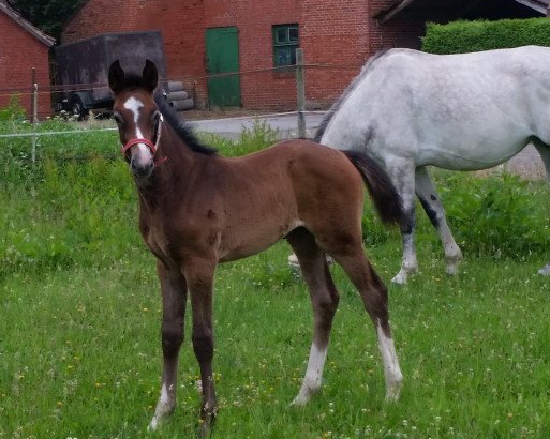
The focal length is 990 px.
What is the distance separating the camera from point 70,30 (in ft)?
123

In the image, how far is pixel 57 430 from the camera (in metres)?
5.25

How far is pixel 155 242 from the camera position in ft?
17.3

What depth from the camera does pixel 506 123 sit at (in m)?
8.81

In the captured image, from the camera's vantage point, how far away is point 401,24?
30537 mm

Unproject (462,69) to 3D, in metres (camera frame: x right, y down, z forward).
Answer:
(1.70, -1.37, 9.01)

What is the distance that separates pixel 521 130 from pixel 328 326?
378 cm

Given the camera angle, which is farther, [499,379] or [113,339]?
[113,339]

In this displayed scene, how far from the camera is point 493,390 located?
5626mm

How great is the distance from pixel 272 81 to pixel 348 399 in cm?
2672

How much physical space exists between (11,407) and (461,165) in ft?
16.4

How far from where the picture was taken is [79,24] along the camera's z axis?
121ft

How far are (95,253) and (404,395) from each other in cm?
484

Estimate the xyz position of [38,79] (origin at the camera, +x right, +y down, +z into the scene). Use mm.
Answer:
(-7652, -4518, 32261)

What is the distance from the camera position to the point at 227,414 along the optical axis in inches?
213

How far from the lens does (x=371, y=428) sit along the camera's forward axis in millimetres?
5108

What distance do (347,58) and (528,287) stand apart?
22.9 m

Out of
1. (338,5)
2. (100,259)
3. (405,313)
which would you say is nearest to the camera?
(405,313)

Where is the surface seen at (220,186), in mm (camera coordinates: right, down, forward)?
(-300, -179, 5459)

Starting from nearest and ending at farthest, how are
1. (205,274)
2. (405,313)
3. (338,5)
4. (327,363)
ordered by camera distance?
(205,274) < (327,363) < (405,313) < (338,5)

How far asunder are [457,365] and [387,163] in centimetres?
301

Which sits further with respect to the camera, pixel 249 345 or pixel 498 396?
pixel 249 345
